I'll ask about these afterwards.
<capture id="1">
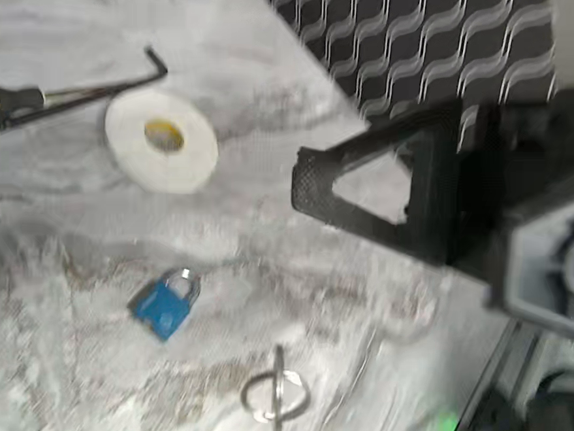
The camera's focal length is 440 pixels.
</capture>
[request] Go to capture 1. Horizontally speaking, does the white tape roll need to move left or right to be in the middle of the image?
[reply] right
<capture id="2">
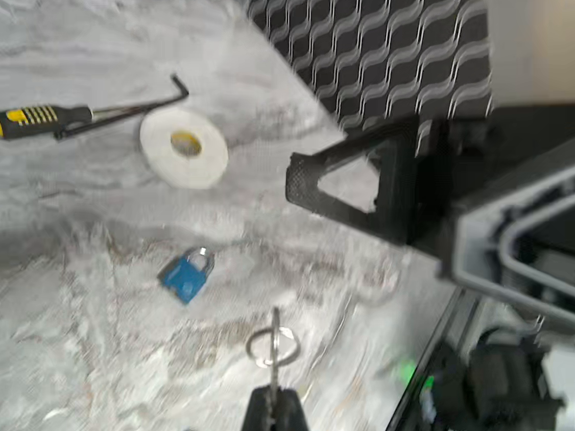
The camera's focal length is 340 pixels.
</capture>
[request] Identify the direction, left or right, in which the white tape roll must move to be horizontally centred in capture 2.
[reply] right
